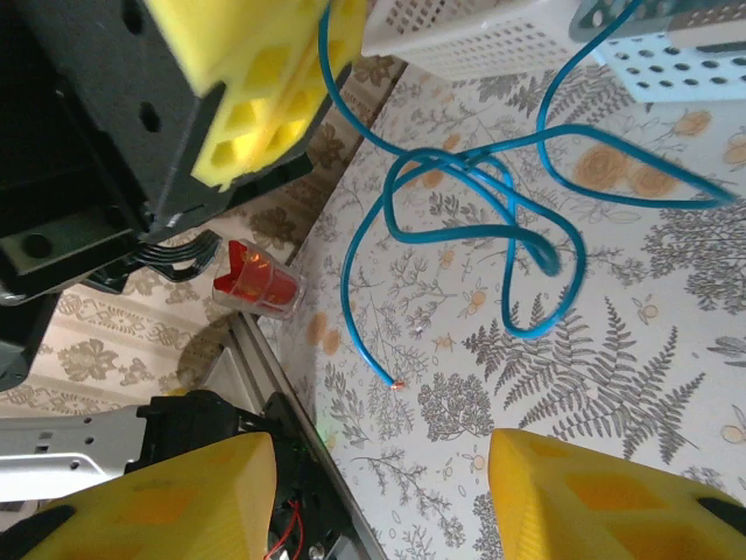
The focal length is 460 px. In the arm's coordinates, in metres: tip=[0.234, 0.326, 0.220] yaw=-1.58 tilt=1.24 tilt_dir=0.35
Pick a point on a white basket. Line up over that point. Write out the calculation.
White basket: at (459, 40)
Where the gripper would land: (703, 540)
Gap right in the image ≈ -0.003 m
Gap up in the image ≈ 0.324 m
Image right, in the arm's axes = (cos(yaw), sin(yaw)) = (cos(-1.58), sin(-1.58)) = (-0.009, -1.000)
Image up, in the arm's axes = (-sin(yaw), cos(yaw)) = (1.000, -0.009)
Move = gap right × image right + gap up × image up = -0.003 × (-0.009, -1.000) + 0.324 × (1.000, -0.009) = (0.324, 0.000) m
Goal = tip + move = (0.234, 0.326) + (0.324, 0.000) = (0.558, 0.326) m
Distance to move = √(0.324² + 0.000²) = 0.324 m
Lined up before the move (within 0.02 m)? 0.324 ≥ 0.02, so no
